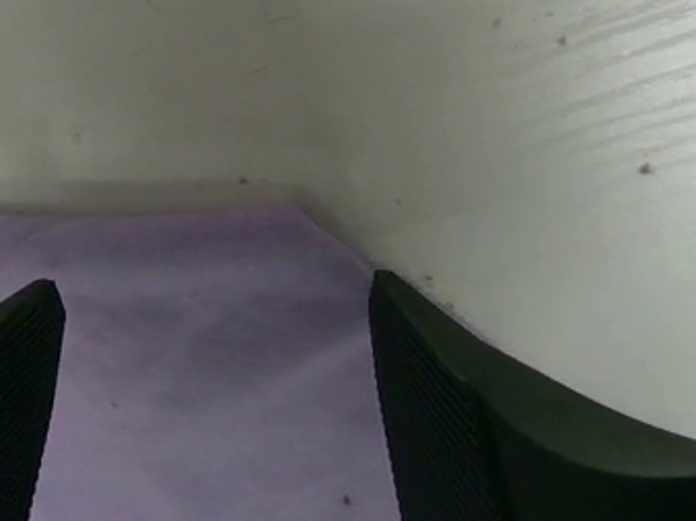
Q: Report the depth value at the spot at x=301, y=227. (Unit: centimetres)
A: In this image, the depth of the spot at x=301, y=227 is roughly 15.5 cm.
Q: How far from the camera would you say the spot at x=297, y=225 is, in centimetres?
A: The depth of the spot at x=297, y=225 is 15.5 cm.
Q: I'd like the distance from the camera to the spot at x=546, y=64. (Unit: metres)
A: The range from the camera to the spot at x=546, y=64 is 0.131 m.
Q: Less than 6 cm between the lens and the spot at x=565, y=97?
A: no
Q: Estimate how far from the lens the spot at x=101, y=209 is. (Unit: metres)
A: From the lens, the spot at x=101, y=209 is about 0.159 m away.
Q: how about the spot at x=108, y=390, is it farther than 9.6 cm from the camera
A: yes
